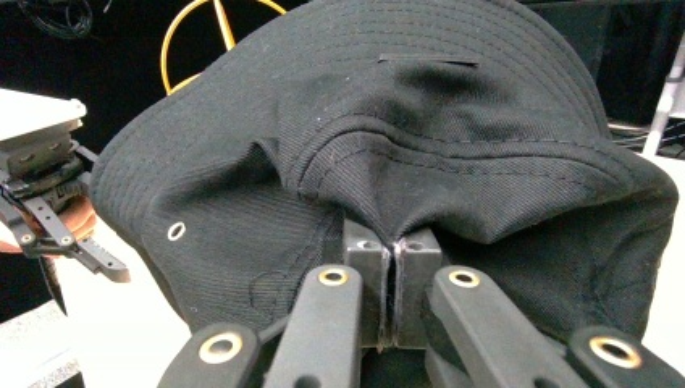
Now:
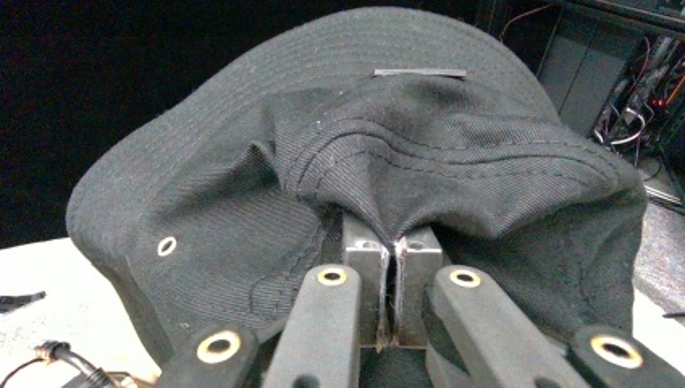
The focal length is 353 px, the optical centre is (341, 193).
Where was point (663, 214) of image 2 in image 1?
hidden
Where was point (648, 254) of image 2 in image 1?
hidden
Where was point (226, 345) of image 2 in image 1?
on the gripper
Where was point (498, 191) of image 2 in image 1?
moved
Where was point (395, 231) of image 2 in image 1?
moved
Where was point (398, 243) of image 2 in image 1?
moved
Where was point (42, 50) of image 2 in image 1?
out of view
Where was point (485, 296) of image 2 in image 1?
on the gripper
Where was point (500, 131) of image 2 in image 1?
moved
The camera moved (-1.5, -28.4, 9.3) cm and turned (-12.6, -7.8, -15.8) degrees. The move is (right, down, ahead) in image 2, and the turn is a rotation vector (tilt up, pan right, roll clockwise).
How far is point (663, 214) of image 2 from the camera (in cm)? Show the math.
Same point in image 1: hidden, so can't triangulate
Depth by eye ≈ 134.3 cm
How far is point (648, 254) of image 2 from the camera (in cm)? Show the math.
Same point in image 1: hidden, so can't triangulate
Depth by eye ≈ 121.8 cm
